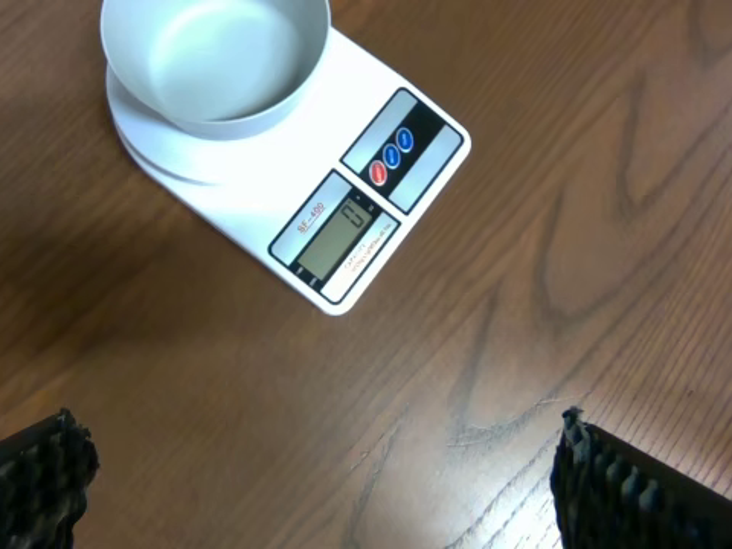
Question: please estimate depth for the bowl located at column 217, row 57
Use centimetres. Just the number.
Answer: 28.8

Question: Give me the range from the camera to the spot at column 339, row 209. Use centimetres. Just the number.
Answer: 30.9

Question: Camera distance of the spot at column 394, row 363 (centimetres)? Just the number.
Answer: 31.5

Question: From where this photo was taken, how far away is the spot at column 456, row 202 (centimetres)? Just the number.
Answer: 34.0

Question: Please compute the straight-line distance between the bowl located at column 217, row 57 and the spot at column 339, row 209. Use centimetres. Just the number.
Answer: 11.6

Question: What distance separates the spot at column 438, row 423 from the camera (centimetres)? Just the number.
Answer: 31.1

